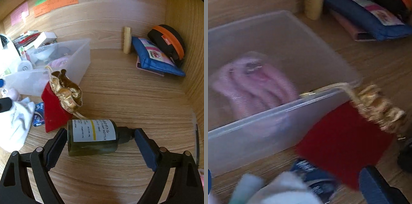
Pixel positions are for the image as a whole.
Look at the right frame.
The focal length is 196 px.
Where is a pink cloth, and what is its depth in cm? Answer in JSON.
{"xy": [254, 86], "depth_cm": 22.5}
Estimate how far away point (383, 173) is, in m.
0.183
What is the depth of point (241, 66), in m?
0.245
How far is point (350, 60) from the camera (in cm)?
29.2
